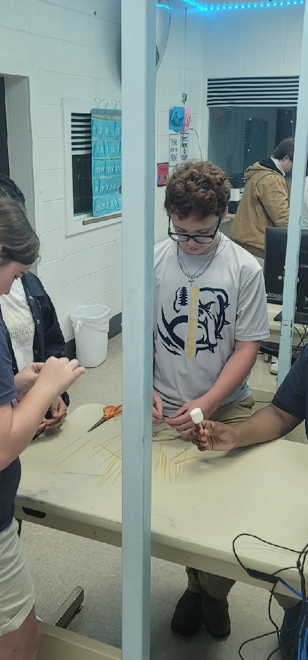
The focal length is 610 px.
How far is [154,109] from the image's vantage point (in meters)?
0.95

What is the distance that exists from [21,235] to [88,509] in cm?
59

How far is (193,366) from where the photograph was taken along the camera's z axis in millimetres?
1735

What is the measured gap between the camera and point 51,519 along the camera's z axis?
140cm

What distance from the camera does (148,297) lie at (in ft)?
3.31

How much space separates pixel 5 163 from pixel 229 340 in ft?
7.79

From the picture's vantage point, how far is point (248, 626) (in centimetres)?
205

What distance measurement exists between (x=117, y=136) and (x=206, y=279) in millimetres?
3146

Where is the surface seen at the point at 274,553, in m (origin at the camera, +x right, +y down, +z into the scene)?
(0.23, 0.43, 1.19)

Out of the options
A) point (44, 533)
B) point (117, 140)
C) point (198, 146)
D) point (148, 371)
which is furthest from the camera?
point (198, 146)

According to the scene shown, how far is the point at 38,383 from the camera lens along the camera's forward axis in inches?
46.5

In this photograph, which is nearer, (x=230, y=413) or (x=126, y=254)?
(x=126, y=254)

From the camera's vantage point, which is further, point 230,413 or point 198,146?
point 198,146

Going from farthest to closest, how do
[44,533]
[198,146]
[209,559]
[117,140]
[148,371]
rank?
[198,146], [117,140], [44,533], [209,559], [148,371]

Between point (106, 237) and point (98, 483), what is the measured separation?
3360mm

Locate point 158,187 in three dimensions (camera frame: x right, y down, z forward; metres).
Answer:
(0.04, -1.26, 5.38)

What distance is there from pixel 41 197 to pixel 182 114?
238cm

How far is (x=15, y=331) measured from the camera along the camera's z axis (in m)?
1.85

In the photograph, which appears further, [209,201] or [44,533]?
[44,533]

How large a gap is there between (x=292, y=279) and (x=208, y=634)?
1.31 meters

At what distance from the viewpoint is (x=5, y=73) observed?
323 cm

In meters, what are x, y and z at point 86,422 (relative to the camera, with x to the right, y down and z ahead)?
(-0.19, 0.26, 1.73)

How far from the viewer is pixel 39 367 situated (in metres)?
1.63
